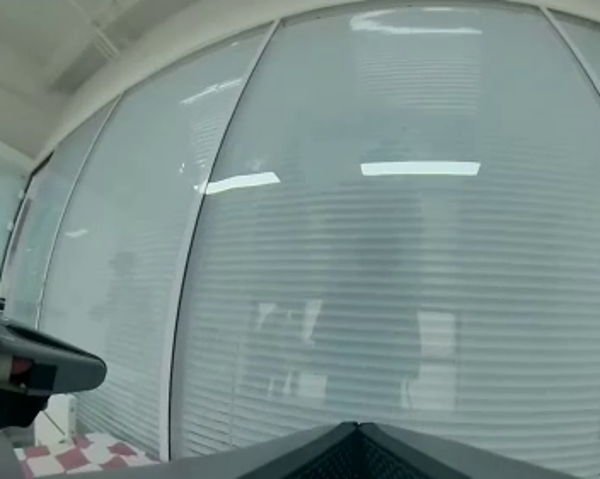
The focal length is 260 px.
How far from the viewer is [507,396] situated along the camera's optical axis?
0.886ft

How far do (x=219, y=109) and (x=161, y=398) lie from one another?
0.84 m

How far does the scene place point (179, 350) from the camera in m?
0.56

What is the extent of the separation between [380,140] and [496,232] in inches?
12.38

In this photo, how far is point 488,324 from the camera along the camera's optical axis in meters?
0.33

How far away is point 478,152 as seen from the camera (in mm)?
454

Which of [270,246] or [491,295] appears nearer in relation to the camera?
[491,295]

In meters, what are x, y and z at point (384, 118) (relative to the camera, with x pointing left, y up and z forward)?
(-0.182, 0.289, 0.576)

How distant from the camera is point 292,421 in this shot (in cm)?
39.8

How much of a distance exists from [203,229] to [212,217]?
36 millimetres

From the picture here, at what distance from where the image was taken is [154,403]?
53.9 centimetres

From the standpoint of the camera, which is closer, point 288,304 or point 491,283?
point 491,283

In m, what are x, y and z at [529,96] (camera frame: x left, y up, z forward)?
(-0.520, 0.392, 0.462)

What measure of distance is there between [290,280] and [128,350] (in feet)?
1.71

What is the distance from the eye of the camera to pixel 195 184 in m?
0.74

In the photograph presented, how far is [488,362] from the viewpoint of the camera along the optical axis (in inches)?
12.02

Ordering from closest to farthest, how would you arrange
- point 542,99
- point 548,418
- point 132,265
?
point 548,418, point 542,99, point 132,265

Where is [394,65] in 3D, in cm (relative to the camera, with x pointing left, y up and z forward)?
(-23.0, 49.2, 64.7)

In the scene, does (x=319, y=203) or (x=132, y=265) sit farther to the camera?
(x=132, y=265)

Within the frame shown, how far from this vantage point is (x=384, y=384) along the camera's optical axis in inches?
14.26

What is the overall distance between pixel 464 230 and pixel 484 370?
250mm

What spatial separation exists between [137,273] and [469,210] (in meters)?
0.84

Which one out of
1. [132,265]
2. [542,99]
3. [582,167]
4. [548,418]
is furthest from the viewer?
[132,265]
